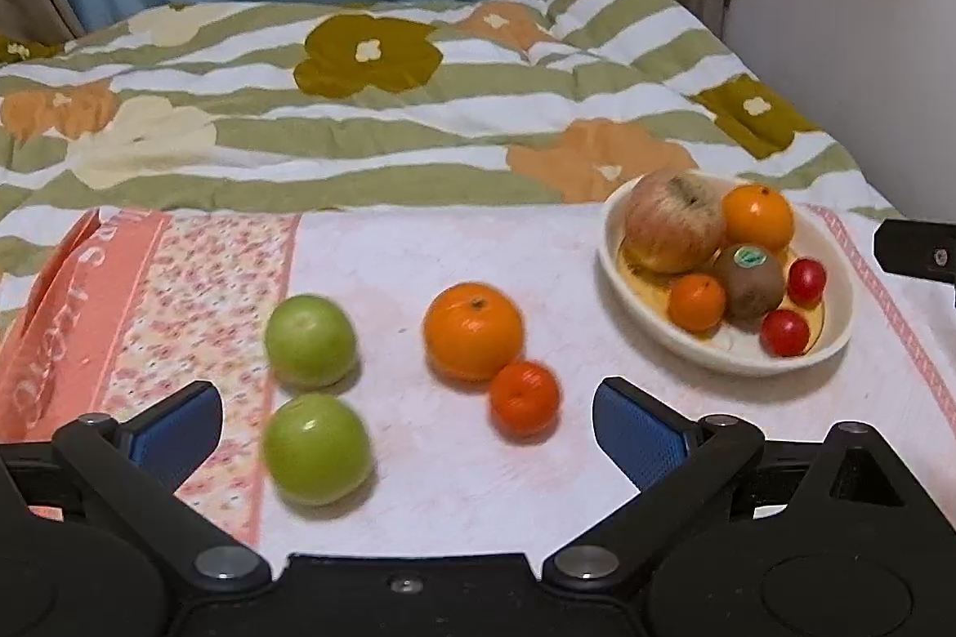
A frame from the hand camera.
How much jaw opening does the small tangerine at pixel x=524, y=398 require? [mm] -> roughly 39 mm
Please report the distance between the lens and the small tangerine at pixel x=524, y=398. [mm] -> Maybe 302 mm.
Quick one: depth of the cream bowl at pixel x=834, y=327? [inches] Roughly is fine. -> Roughly 13 in.
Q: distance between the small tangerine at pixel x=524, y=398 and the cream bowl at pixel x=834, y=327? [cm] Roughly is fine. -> Somewhere around 23 cm.
